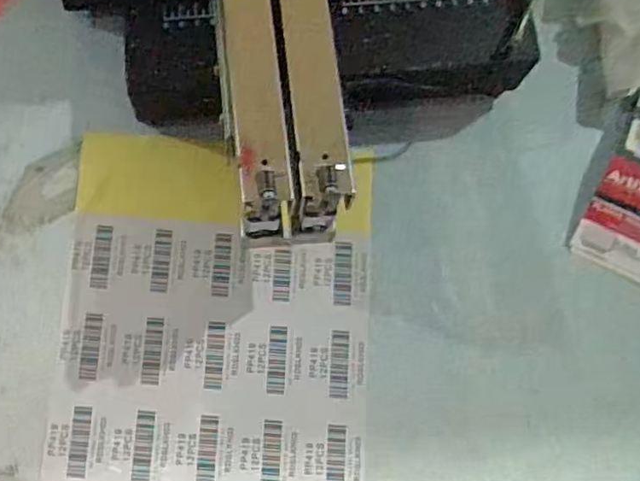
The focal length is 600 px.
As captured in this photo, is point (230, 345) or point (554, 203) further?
point (554, 203)

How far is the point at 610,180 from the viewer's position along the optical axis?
17.27 inches

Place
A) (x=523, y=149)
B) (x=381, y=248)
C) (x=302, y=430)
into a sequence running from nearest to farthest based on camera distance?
(x=302, y=430) < (x=381, y=248) < (x=523, y=149)

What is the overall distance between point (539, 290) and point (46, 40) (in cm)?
38.2

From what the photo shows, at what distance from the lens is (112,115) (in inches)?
16.29

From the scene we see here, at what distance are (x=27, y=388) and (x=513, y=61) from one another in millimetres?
372

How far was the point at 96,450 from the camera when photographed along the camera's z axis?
0.34m

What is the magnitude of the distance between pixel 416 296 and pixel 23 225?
10.50 inches

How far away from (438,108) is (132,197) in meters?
0.21

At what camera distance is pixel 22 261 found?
0.37 meters

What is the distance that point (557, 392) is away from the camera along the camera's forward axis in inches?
15.81

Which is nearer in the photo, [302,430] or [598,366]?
[302,430]

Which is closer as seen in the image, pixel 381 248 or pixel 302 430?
pixel 302 430

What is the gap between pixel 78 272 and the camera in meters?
0.38

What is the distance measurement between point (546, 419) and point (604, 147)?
191 mm

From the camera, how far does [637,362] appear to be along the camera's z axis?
1.369 feet

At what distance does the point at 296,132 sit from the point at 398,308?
0.15 meters

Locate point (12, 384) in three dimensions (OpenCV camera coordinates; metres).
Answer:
(-0.195, 0.090, 0.347)

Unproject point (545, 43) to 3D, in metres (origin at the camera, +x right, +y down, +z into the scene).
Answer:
(0.158, -0.139, 0.483)

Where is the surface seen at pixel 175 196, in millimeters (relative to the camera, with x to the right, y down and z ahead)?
(-99, -29, 401)

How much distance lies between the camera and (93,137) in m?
0.40

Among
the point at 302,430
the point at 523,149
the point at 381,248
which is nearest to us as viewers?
the point at 302,430

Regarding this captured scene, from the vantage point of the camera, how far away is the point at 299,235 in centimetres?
34.4
